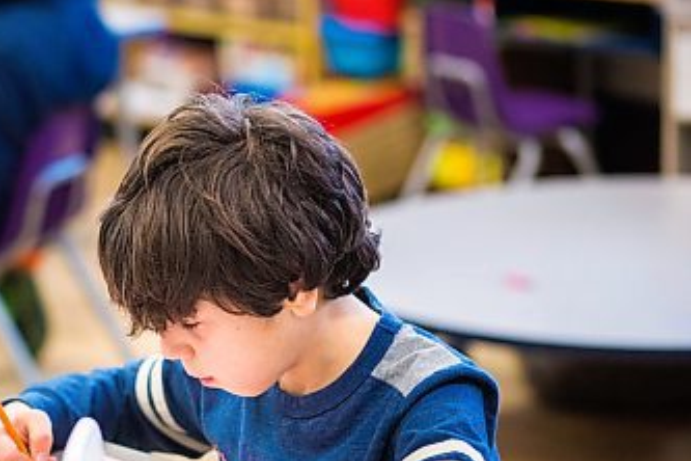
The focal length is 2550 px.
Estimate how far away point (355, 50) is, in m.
5.35
